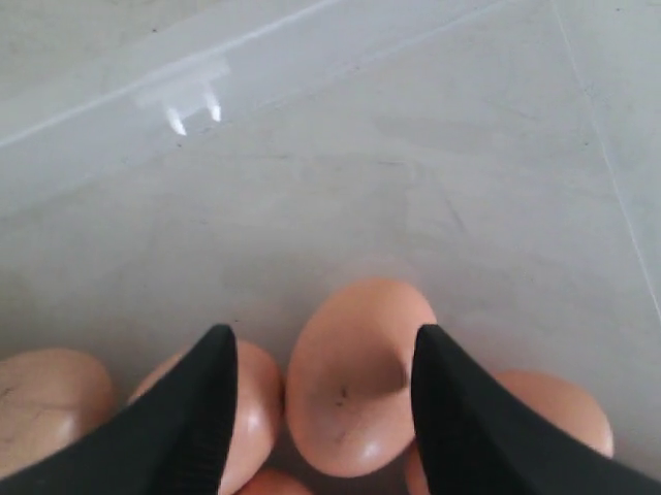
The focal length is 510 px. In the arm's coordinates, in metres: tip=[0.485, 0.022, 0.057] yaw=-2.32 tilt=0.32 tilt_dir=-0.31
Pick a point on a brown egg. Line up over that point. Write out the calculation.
Brown egg: pixel (349, 422)
Where the gripper would land: (332, 346)
Error right in the picture: about 0.005 m
Error up in the picture: about -0.019 m
Picture right, in the arm's axes = (cos(yaw), sin(yaw)) = (cos(-2.32), sin(-2.32)) = (-0.681, -0.732)
Picture up, in the arm's axes = (-sin(yaw), cos(yaw)) = (0.732, -0.681)
Move = error right * picture right + error up * picture up = 0.005 * (-0.681, -0.732) + (-0.019) * (0.732, -0.681) = (-0.017, 0.009) m
New position = tip + move = (0.485, 0.022) + (-0.017, 0.009) = (0.468, 0.031) m
Distance to move = sqrt((-0.017)^2 + 0.009^2) = 0.019 m
Lined up before moving (within 0.02 m)? 0.019 < 0.02, so yes
